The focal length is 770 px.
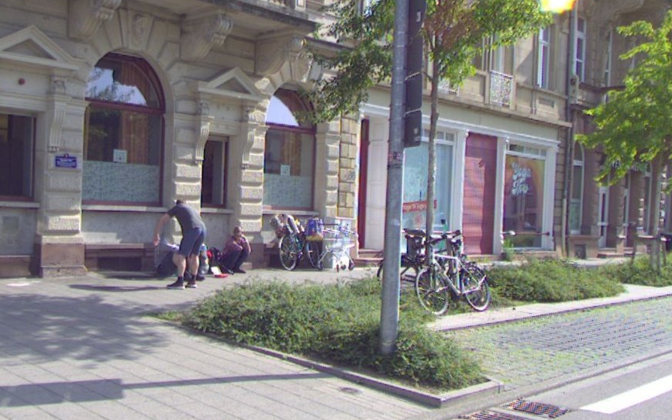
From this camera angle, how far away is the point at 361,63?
39.9 ft

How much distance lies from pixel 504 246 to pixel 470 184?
247cm

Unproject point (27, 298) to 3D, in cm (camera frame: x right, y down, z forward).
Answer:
(-405, 113, 960)

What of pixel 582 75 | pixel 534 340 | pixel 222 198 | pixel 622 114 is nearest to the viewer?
pixel 534 340

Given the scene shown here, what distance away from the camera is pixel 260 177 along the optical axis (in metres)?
16.0

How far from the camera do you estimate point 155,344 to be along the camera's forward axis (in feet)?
25.0

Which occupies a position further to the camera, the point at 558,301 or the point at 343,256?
the point at 343,256

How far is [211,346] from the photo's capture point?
7834mm

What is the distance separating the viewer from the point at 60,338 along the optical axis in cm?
746

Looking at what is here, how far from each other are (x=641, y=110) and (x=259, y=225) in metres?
9.81

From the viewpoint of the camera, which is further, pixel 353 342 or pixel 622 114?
pixel 622 114

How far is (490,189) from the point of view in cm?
2401

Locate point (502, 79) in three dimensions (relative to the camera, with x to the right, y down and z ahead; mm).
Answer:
(4681, -3661, 24046)

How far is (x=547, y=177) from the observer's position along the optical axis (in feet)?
88.9

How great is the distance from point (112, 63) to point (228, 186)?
12.3 feet

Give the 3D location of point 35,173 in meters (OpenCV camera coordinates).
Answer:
(-5.00, -0.61, 12.22)

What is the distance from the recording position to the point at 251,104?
51.3 ft

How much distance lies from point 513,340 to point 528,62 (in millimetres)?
16525

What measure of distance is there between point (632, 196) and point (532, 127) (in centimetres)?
942

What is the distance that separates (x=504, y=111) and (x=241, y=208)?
1106 centimetres

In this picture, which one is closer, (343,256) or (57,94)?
(57,94)

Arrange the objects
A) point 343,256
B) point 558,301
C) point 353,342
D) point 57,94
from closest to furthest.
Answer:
point 353,342
point 57,94
point 558,301
point 343,256

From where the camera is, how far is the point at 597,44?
1161 inches
